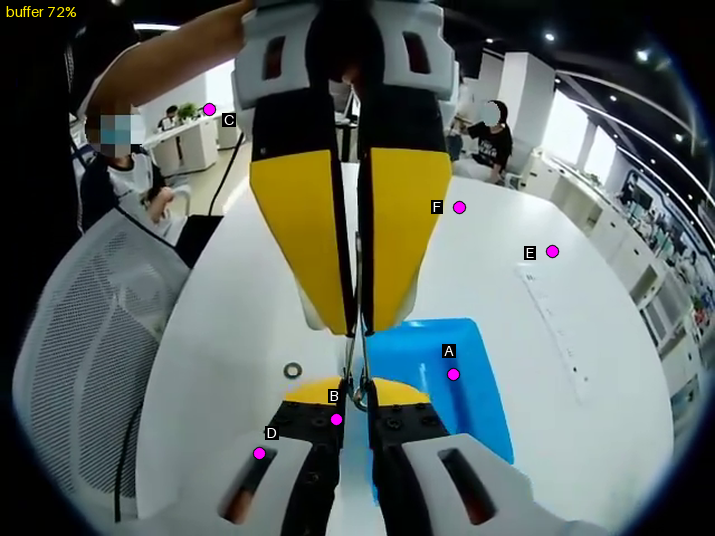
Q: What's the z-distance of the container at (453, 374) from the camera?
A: It's about 23.2 centimeters away.
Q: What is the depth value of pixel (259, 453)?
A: The depth is 4.9 centimeters.
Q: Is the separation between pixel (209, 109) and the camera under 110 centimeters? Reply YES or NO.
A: NO
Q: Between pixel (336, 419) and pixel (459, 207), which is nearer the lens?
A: Pixel (336, 419).
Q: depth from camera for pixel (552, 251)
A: It's 45.4 centimeters away.
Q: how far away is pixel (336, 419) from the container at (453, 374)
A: approx 20.4 centimeters
